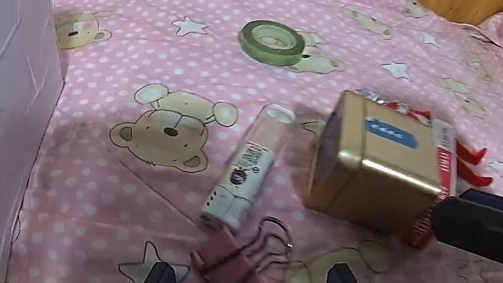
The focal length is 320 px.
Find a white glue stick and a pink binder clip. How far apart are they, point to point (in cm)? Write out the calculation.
White glue stick: at (234, 193), depth ~ 14.3 cm
Pink binder clip: at (231, 269), depth ~ 12.3 cm
Offset across the image ~ 2.9 cm
Depth offset = 14.3 - 12.3 = 2.0 cm
Straight-line distance = sqrt(offset across the image**2 + depth offset**2) = sqrt(2.9**2 + 2.0**2) = 3.5 cm
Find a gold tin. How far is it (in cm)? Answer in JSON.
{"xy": [373, 174], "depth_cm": 12.5}
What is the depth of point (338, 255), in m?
0.14
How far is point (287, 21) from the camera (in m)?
0.25
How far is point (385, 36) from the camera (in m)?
0.28
